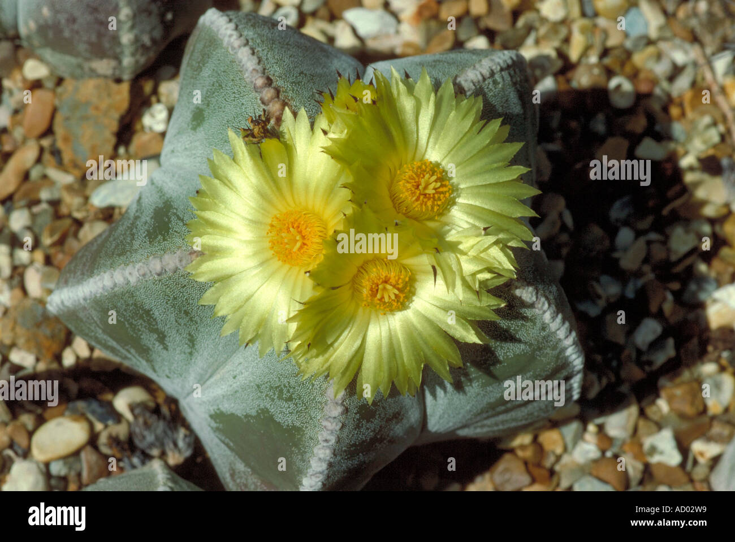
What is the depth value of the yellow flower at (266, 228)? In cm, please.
20.6 centimeters.
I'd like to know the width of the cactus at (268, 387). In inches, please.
5.3 inches.
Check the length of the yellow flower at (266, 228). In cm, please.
4.7 centimeters.
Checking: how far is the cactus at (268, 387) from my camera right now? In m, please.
0.238 meters.
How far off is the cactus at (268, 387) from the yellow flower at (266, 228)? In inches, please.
1.8 inches.
